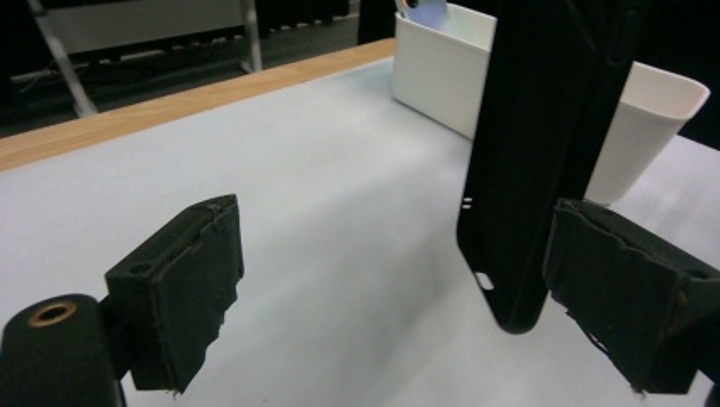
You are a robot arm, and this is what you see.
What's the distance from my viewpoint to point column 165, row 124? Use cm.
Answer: 37.4 centimeters
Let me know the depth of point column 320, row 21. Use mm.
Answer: 2445 millimeters
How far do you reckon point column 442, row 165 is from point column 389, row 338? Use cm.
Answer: 18.9 centimeters
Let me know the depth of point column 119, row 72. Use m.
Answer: 1.771 meters
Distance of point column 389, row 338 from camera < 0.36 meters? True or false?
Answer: true
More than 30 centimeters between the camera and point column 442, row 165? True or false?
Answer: true
